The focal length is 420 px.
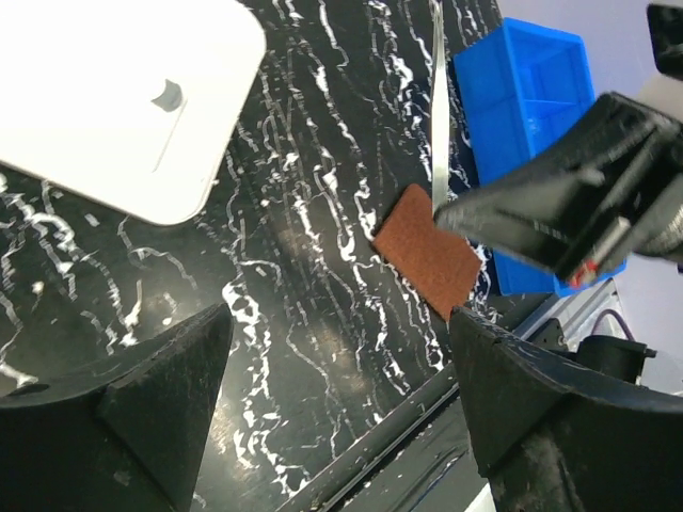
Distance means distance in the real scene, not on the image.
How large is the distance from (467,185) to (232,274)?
0.345 m

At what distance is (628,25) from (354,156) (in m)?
0.472

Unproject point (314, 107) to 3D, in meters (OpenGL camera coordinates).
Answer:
(-0.030, 0.159, -0.433)

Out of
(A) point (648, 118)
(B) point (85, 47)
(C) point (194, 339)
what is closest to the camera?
(C) point (194, 339)

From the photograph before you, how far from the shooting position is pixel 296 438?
1.265ft

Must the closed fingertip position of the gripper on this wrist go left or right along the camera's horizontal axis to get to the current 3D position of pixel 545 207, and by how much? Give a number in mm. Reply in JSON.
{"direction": "right", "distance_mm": 119}

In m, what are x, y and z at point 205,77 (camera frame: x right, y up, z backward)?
(-0.121, 0.161, -0.365)

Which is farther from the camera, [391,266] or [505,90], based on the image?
[505,90]

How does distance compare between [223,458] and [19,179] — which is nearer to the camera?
[19,179]

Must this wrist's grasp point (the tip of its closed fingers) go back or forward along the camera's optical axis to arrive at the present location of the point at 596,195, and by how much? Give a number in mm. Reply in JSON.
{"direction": "forward", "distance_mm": 79}

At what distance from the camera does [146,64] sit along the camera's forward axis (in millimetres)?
339

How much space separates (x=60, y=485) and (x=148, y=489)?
2.8cm

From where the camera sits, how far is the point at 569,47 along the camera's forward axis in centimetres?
60.3

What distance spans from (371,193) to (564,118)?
1.230ft

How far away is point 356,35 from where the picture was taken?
47.5cm

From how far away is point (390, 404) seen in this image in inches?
17.74

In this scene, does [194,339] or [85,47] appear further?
[85,47]

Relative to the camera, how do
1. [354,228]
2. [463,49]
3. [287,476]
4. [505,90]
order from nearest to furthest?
[287,476]
[354,228]
[505,90]
[463,49]

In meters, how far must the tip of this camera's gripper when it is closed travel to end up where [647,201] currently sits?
0.183

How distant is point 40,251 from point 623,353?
56.7cm

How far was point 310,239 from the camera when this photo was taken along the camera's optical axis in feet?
1.361

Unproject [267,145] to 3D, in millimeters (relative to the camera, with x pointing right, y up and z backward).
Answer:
(-73, 110, -399)

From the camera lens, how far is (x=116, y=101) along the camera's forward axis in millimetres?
324

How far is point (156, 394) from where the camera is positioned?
9.0cm

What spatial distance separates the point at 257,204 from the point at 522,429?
0.334 meters

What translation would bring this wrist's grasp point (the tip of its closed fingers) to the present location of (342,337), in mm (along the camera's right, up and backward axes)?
(1, -60, -276)

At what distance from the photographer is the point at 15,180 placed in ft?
0.945
